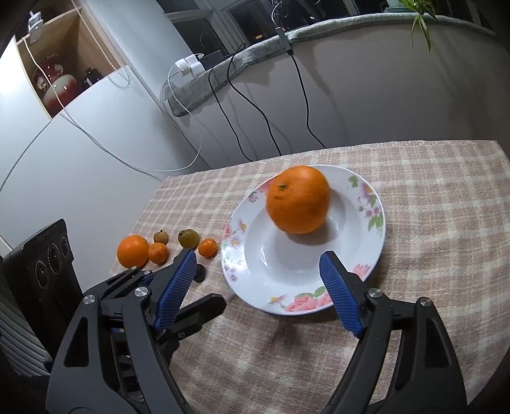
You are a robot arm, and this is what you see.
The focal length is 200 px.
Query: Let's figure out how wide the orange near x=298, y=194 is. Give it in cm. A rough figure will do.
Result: about 6 cm
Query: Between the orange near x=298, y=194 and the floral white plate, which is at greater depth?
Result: the floral white plate
